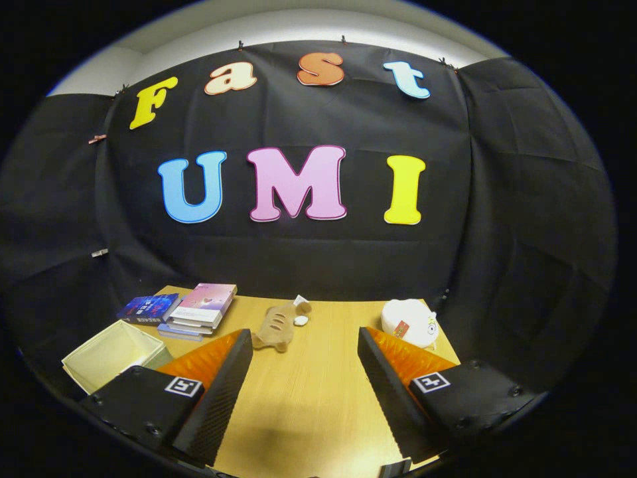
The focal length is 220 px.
The distance from the camera to the dark blue book at (148, 308) is 563 mm.
The Euclidean distance from point (239, 285) to the dark blue book at (148, 308) measures 406 mm.
The camera depth at point (239, 285) is 861 mm.
The distance from point (461, 238) to the tan plush toy at (277, 325) is 856 mm.
Along the camera's viewing axis, the pale wooden tabletop at (307, 405) is 325 mm out.
